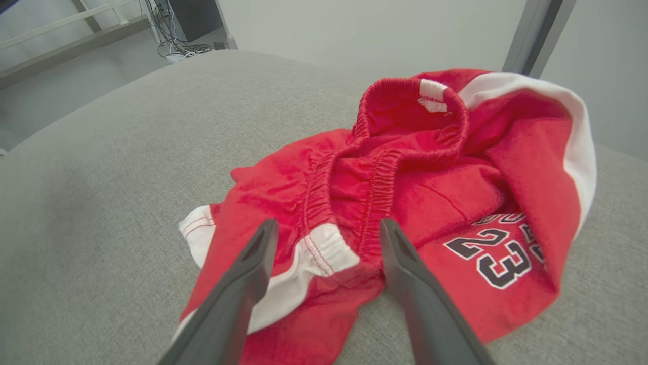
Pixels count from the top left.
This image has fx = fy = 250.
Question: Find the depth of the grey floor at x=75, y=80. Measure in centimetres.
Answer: 191.6 cm.

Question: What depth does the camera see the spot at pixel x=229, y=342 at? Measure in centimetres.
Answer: 6.1 cm.

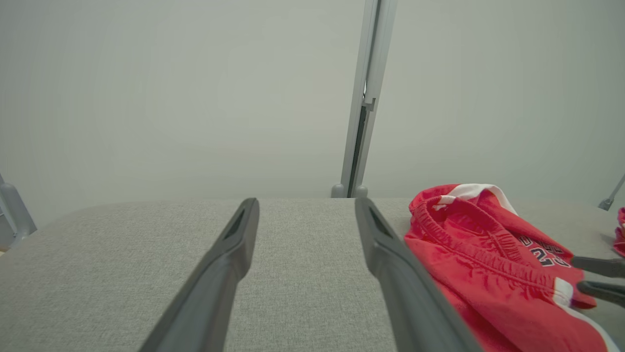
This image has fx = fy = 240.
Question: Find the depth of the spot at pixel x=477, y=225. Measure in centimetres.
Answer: 30.3 cm.

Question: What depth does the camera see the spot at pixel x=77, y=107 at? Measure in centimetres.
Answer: 59.2 cm.

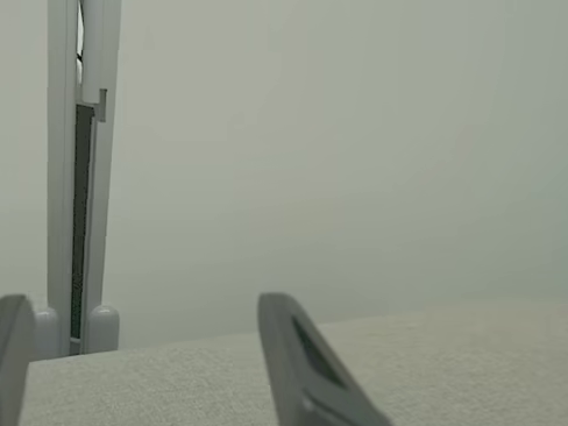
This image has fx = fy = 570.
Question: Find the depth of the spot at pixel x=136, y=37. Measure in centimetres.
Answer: 61.1 cm.

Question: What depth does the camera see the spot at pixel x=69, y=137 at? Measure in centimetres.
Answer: 61.4 cm.

